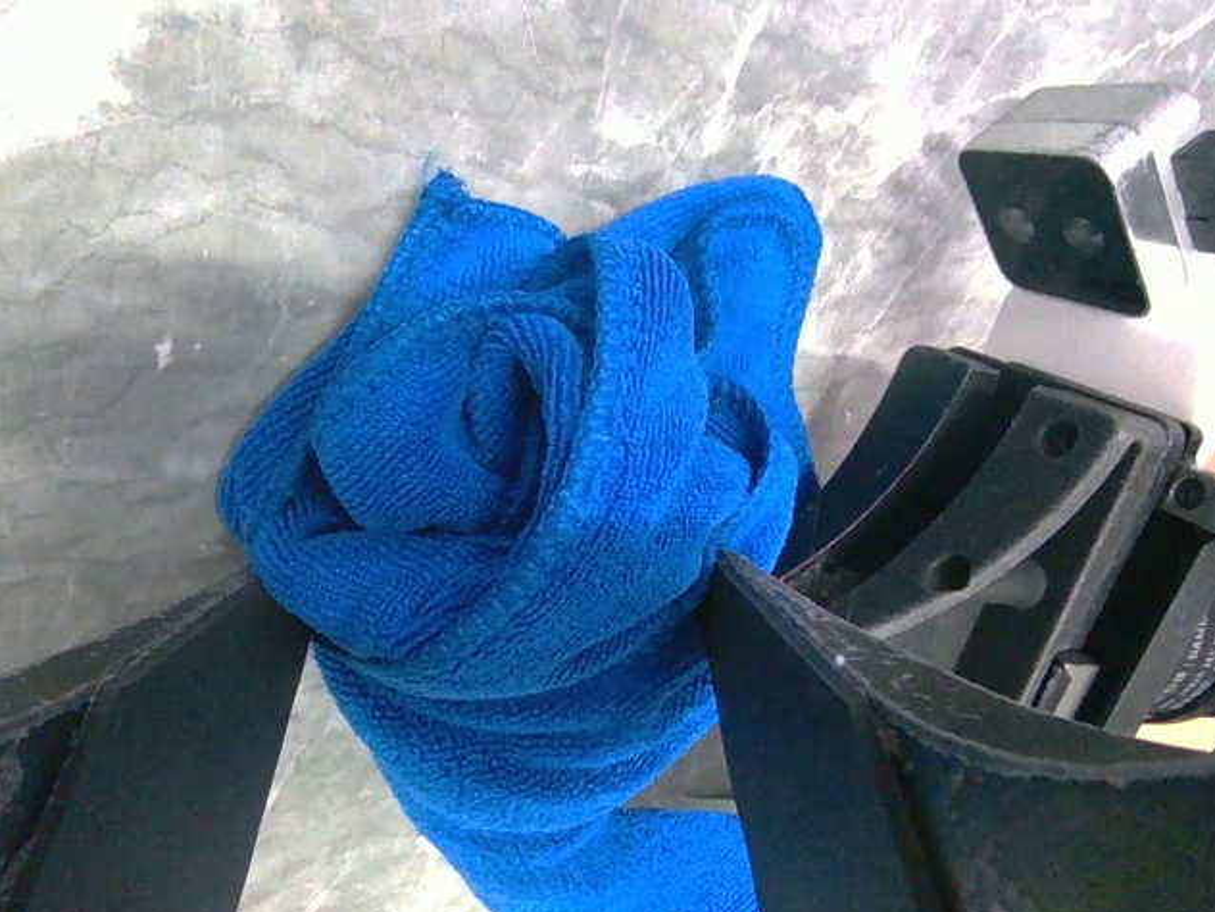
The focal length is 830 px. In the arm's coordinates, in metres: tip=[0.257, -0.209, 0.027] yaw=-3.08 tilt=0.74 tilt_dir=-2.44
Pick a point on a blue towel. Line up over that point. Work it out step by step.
Blue towel: at (504, 470)
Where the gripper would land: (500, 564)
Offset right in the picture ≈ -0.006 m
Offset up in the picture ≈ 0.025 m
Picture right, in the arm's axes = (cos(yaw), sin(yaw)) = (cos(-3.08), sin(-3.08)) = (-0.998, -0.062)
Picture up, in the arm's axes = (-sin(yaw), cos(yaw)) = (0.062, -0.998)
Move = offset right × picture right + offset up × picture up = -0.006 × (-0.998, -0.062) + 0.025 × (0.062, -0.998) = (0.008, -0.025) m
New position = tip + move = (0.257, -0.209) + (0.008, -0.025) = (0.265, -0.234) m
Length of the move = √(0.008² + (-0.025)²) = 0.026 m
Lined up to begin with (within 0.02 m)? 0.026 ≥ 0.02, so no
